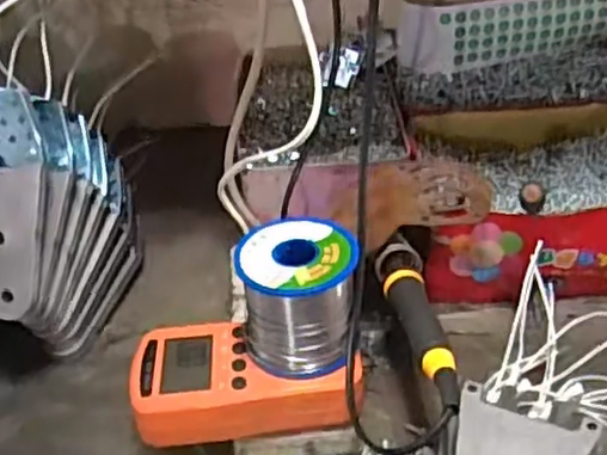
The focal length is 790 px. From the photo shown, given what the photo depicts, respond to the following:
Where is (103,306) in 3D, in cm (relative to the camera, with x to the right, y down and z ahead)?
(-14.4, 5.7, 57.2)

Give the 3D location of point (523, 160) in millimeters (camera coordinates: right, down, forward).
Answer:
(182, -55, 646)

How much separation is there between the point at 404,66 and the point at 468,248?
0.779 feet

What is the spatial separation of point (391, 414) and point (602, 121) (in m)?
0.310

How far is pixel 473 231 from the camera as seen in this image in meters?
0.533

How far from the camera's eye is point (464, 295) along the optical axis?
565 mm

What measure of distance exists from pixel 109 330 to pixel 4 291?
0.101 m

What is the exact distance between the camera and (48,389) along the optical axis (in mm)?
518

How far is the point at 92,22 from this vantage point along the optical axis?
0.732 metres

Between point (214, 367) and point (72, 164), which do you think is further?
point (72, 164)

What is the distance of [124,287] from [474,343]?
0.263 m

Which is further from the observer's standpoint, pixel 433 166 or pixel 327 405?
pixel 433 166

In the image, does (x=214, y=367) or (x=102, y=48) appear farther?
(x=102, y=48)

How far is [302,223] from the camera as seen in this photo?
446mm

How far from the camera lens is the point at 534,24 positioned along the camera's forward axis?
2.244 ft

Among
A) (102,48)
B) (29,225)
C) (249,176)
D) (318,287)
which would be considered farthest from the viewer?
(102,48)

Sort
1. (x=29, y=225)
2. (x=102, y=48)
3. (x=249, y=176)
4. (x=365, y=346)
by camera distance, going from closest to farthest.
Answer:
(x=29, y=225), (x=365, y=346), (x=249, y=176), (x=102, y=48)

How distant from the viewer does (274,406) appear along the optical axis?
1.418 ft

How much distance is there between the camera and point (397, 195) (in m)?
0.530

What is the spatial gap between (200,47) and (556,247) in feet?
1.272

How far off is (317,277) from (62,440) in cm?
20.6

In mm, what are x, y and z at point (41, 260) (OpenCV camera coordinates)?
(-163, 21, 493)

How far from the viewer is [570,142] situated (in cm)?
64.5
